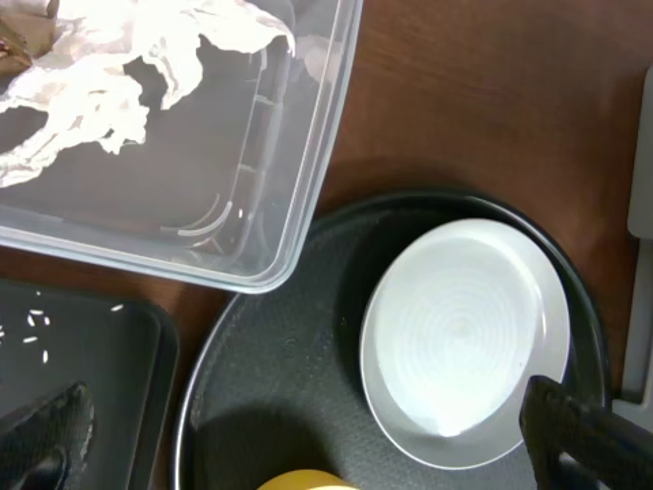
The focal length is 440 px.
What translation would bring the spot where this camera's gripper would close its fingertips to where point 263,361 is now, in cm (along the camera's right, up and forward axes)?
(-3.9, -4.5, 20.3)

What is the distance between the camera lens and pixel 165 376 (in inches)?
10.79

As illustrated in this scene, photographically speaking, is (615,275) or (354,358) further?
(615,275)

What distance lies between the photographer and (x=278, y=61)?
0.970ft

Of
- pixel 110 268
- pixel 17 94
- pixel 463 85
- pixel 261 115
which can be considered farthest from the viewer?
pixel 463 85

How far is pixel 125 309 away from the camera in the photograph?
0.267 metres

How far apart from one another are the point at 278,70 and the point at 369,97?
7.2 cm

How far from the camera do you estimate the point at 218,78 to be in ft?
0.927

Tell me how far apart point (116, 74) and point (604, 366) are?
431 mm

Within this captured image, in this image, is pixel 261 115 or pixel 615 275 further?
pixel 615 275

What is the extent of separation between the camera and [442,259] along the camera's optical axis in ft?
1.122

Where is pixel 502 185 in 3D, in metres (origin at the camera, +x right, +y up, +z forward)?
(0.146, 0.049, 0.371)

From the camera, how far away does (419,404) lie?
0.340 metres

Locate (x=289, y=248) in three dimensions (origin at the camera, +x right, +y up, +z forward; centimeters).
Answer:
(-1.7, -0.2, 19.7)

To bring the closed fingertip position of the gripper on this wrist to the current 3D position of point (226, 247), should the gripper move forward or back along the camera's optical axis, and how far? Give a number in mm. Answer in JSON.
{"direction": "forward", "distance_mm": 190}

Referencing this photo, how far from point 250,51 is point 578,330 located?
347 mm

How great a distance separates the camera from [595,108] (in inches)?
16.09

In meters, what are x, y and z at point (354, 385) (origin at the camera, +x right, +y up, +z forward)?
(0.020, -0.103, 0.323)

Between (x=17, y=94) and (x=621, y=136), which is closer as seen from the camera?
(x=17, y=94)

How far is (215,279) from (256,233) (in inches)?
3.85

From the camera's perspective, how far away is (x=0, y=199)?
0.239 metres

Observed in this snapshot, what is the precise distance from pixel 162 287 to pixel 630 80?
456mm

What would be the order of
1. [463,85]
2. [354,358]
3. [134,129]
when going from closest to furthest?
[134,129], [354,358], [463,85]

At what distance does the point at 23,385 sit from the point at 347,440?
8.41 inches

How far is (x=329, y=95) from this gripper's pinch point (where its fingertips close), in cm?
14.9

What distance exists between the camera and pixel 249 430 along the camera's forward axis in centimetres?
29.5

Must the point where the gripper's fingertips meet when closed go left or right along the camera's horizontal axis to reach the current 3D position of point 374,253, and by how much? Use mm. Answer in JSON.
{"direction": "right", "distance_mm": 39}
